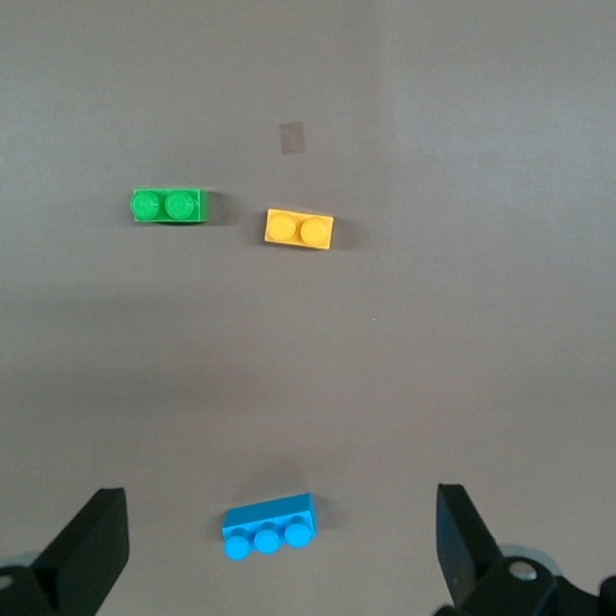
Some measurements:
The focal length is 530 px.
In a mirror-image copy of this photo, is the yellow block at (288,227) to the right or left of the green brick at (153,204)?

left

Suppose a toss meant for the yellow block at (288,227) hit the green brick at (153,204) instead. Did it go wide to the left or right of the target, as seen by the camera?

left

